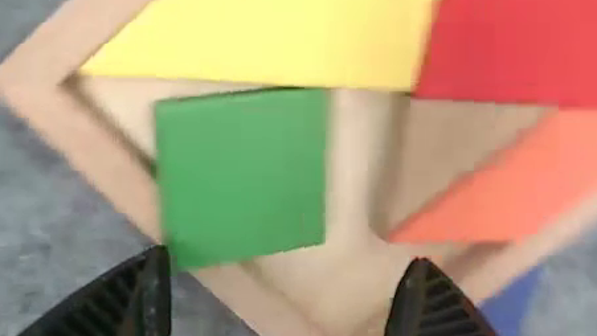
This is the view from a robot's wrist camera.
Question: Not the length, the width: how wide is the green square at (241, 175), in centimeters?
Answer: 3.7 cm

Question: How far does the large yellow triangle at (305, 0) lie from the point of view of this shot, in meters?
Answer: 0.117 m

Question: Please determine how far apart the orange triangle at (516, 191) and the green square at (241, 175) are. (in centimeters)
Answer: 6.8 cm

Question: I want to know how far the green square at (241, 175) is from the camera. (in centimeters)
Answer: 13.0 cm

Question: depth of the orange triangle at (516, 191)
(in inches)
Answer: 5.6 in

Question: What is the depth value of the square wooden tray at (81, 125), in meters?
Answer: 0.124 m

